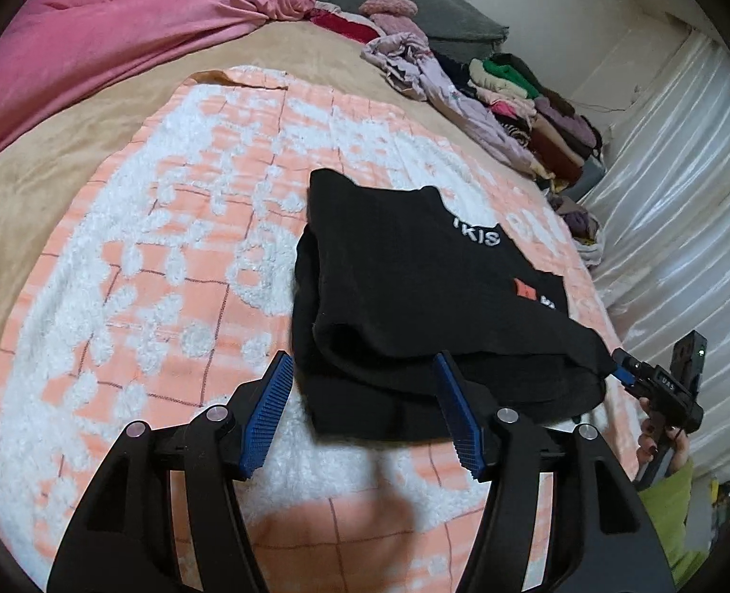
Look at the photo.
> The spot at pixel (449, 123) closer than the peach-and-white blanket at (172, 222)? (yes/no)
no
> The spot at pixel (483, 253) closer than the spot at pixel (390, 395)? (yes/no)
no
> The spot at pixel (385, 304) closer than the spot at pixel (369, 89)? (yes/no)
yes
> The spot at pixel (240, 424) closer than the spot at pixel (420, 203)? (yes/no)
yes
